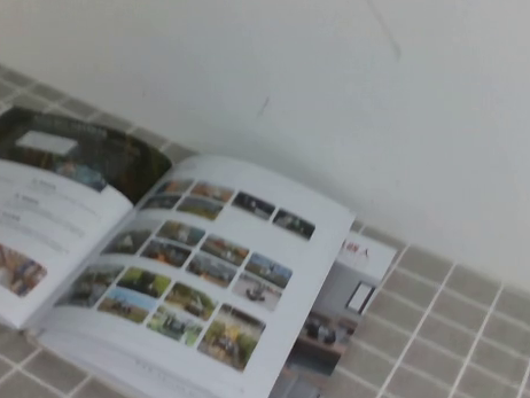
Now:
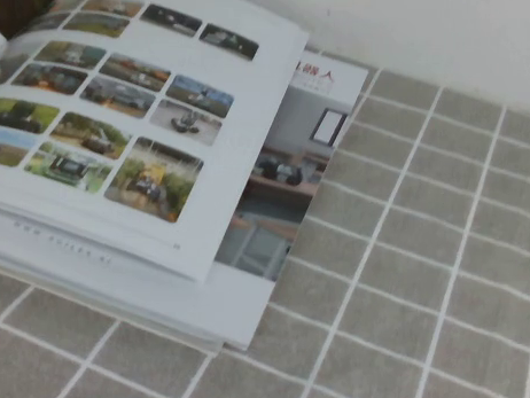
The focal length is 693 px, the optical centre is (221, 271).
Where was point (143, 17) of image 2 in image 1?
[234, 203]
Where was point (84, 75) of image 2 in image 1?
[189, 251]
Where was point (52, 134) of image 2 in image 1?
[165, 299]
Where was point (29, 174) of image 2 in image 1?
[149, 330]
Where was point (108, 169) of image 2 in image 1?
[200, 328]
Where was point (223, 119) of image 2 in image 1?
[282, 290]
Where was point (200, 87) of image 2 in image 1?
[269, 263]
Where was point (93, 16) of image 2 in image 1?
[198, 201]
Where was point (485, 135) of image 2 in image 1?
[482, 309]
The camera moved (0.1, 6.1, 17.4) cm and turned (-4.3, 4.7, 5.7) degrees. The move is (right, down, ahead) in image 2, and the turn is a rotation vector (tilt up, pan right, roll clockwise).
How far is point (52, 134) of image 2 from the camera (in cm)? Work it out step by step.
In image 1: (165, 299)
Lens distortion: small
With the camera's turn undone = (165, 299) rotated by (4.3, -4.7, -5.7) degrees = (108, 255)
Disparity in y = 255 − 134 = 121 px
Pixels from centre = 255 − 271 = -16 px
Depth = (focal length × move down − pixels from centre × move ahead) ÷ disparity = (693 × 6.1 − (-16) × 17.4) ÷ 121 = (4227.3 − (-278.4)) ÷ 121 = 4505.7 ÷ 121 = 37.2 cm
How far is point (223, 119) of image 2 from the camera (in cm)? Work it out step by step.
In image 1: (282, 290)
Lens distortion: small
With the camera's turn undone = (282, 290) rotated by (4.3, -4.7, -5.7) degrees = (224, 235)
Disparity in y = 235 − 119 = 116 px
Pixels from centre = 235 − 271 = -36 px
Depth = (focal length × move down − pixels from centre × move ahead) ÷ disparity = (693 × 6.1 − (-36) × 17.4) ÷ 116 = (4227.3 − (-626.4)) ÷ 116 = 4853.7 ÷ 116 = 41.8 cm
